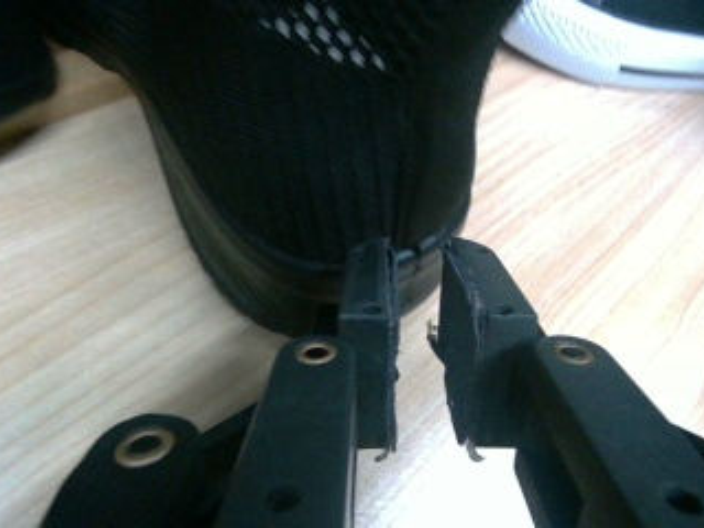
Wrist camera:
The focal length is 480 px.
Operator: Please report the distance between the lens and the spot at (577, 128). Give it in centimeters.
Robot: 22.2 cm
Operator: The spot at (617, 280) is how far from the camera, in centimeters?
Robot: 18.1 cm
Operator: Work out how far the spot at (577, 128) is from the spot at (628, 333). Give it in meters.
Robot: 0.104 m
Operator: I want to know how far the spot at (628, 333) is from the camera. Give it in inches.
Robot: 6.7 in
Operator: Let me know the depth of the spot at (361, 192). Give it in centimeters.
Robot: 11.1 cm
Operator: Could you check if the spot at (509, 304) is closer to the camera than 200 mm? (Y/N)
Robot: Y
